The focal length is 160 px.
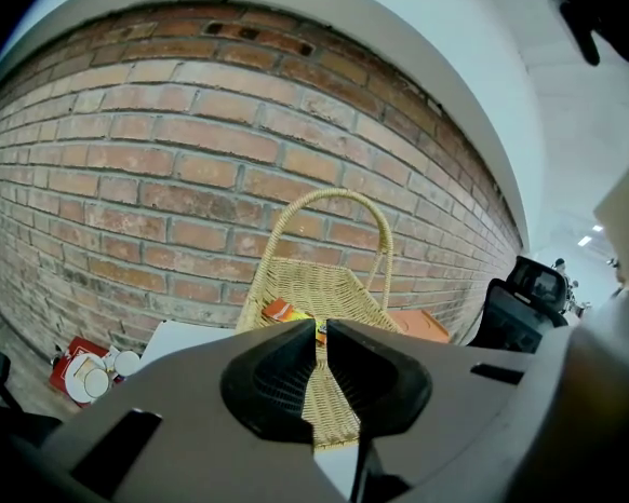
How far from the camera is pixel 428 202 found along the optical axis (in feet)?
1.296

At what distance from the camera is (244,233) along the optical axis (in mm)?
289

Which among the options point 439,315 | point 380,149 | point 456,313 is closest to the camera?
point 380,149

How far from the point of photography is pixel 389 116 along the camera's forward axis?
0.911ft

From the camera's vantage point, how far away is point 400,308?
0.517 metres

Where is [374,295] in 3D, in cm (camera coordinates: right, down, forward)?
(17.2, 12.8, 44.8)

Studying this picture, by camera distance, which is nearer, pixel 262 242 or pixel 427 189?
pixel 262 242

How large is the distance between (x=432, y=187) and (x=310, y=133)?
1.218 ft

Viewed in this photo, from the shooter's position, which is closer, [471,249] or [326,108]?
[326,108]

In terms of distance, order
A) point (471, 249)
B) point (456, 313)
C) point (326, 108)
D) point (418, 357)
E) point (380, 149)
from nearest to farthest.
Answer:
point (418, 357) → point (326, 108) → point (380, 149) → point (471, 249) → point (456, 313)

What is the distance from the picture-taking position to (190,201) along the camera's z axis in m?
0.240

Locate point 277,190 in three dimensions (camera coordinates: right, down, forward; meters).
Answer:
(-0.068, -0.110, 0.279)

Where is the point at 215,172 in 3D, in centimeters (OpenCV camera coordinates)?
(-17.0, -13.3, 23.7)

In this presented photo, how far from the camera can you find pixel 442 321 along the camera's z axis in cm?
72.0

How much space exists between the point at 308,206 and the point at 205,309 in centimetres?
31.3

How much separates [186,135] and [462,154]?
75.4 centimetres

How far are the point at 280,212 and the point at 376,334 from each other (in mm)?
263

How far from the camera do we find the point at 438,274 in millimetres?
532

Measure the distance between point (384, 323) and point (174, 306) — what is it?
16.07 inches

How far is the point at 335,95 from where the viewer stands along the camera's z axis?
237 millimetres

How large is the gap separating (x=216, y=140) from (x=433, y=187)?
53.8 centimetres

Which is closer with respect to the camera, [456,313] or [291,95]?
[291,95]

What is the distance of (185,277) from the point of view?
281 mm
